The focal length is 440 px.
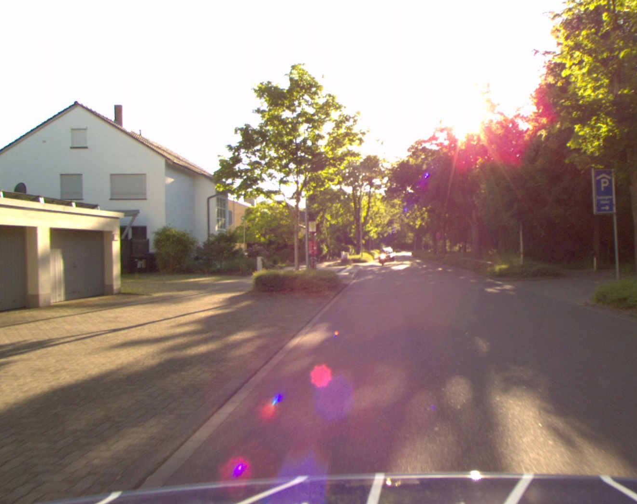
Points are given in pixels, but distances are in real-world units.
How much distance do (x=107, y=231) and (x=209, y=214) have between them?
1596 cm

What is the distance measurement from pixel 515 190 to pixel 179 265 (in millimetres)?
17621

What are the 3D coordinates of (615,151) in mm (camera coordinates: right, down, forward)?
(8473, -2858, 11389)

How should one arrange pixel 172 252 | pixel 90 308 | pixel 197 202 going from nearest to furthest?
pixel 90 308 → pixel 172 252 → pixel 197 202

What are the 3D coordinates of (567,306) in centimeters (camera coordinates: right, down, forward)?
(734, 159, 1194)

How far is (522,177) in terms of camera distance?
19911mm

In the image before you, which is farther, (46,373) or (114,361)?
(114,361)

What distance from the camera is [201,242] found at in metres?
29.9

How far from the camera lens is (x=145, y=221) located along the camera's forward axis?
85.5 ft

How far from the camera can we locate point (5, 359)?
723 centimetres

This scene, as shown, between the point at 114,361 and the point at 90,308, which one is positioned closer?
the point at 114,361

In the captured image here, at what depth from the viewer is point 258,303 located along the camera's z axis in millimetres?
13509

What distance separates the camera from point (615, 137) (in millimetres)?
11371

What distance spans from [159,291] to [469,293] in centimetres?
1117

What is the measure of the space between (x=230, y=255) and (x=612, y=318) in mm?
23416

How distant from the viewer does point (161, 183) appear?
84.9ft

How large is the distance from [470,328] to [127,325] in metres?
7.16

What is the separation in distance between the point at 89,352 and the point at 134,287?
10788mm

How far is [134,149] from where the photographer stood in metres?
26.0

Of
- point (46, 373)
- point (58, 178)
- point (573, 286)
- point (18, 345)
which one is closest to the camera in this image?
point (46, 373)

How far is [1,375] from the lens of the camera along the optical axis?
6412 mm

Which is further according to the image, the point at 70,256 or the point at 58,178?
the point at 58,178

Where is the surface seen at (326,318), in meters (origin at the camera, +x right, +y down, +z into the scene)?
(0.29, 1.63, 10.91)
